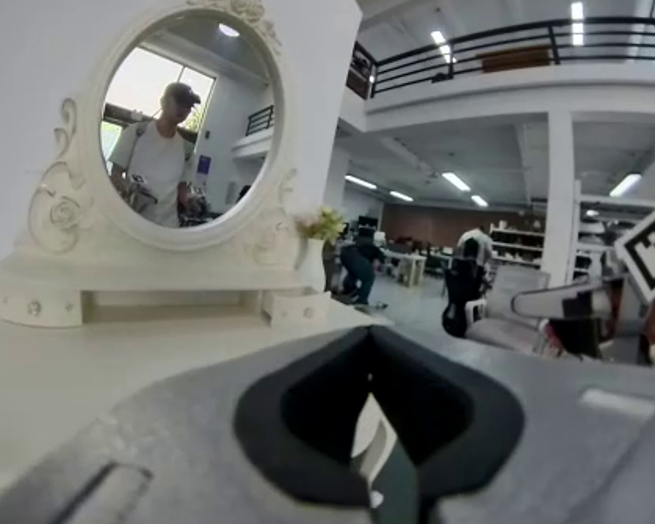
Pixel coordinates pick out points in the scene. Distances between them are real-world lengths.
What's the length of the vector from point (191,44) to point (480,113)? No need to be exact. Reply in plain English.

Point (480,113) lies at a distance from point (191,44) of about 2517 millimetres.

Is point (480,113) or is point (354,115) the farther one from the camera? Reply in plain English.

Comparing point (354,115) and point (480,113), the more distant object is point (354,115).

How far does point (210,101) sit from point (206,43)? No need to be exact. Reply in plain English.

The 3D distance between point (206,43) and point (210,101) comes to 167 millimetres.

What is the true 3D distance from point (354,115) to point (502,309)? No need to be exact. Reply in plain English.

A straight line from point (354,115) to point (502,309) would be 2803 millimetres long.

